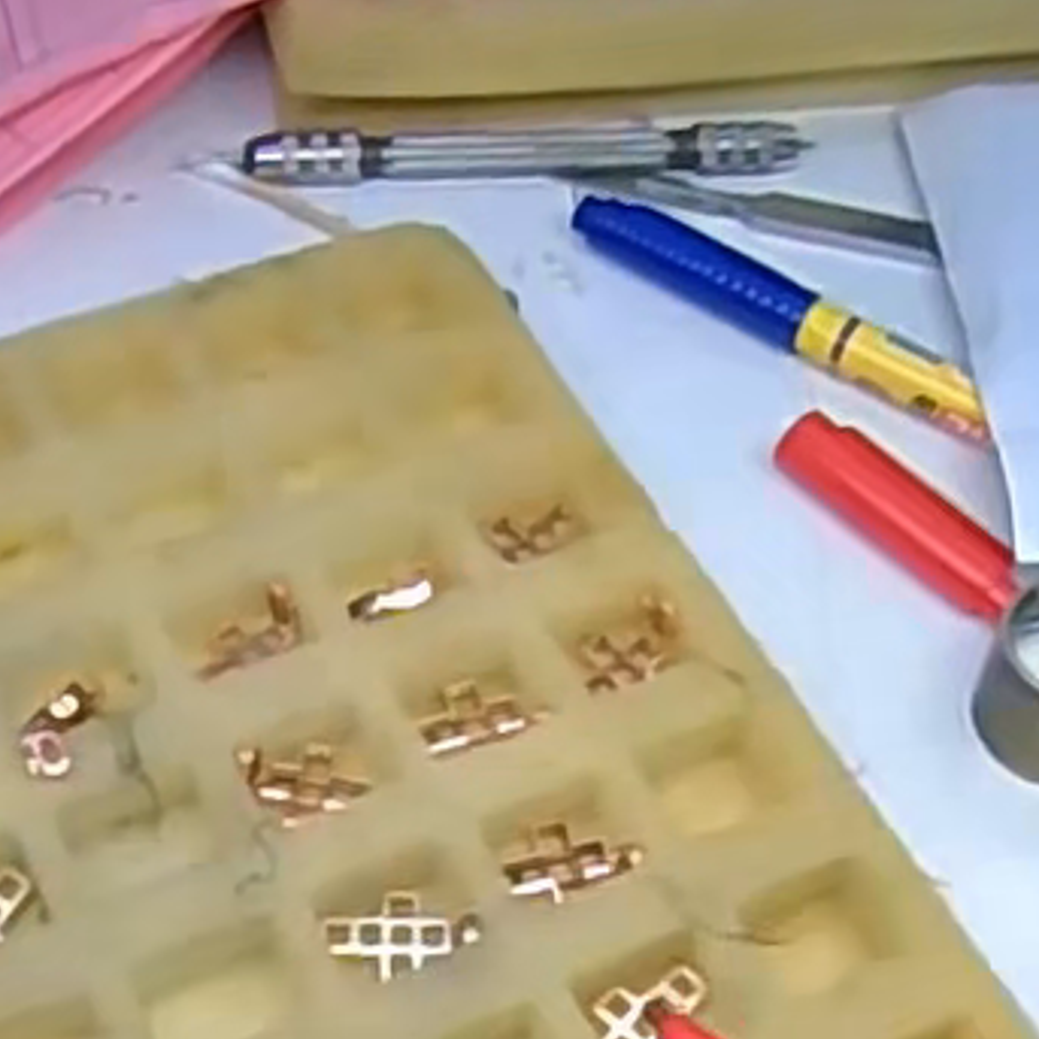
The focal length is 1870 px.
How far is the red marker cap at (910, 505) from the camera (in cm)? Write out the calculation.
Opposite edges: (788, 426), (1014, 602)
Actual size ≈ 4.7 cm
Apparent size = √((1014 − 788)² + (602 − 426)²) = 286 px
Depth = focal length × actual size / apparent size = 1870 × 4.7 / 286 = 30.7 cm
